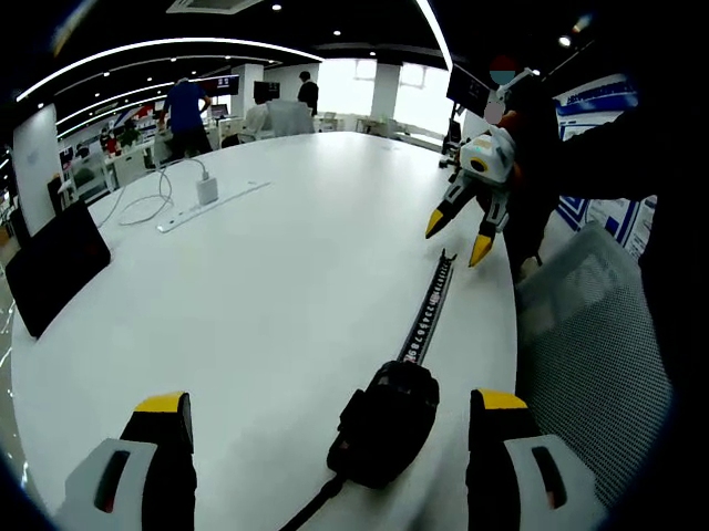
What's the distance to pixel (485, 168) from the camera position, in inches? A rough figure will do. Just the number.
10

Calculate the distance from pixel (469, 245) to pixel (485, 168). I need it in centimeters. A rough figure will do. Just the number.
20

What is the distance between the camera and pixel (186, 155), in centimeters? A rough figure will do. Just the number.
215

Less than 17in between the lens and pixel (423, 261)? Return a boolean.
true

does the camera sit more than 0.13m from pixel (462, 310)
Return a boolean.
true

